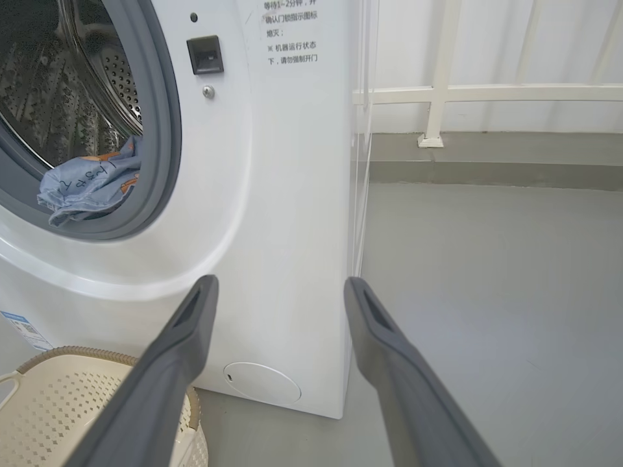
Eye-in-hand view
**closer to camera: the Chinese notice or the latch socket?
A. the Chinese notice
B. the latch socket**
A

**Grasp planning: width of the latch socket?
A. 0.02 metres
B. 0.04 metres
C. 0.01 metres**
A

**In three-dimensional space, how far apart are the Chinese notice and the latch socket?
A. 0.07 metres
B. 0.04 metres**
A

